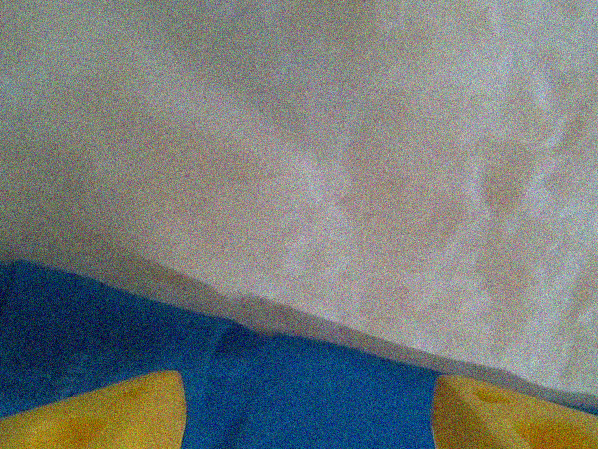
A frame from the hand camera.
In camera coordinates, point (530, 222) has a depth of 211 mm.
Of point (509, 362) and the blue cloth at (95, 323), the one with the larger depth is point (509, 362).
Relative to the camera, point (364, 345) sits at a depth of 166 mm.
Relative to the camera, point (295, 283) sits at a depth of 140 mm.
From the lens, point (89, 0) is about 93 mm away.
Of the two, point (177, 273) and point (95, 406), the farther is point (177, 273).
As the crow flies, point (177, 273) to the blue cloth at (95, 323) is 24 mm.
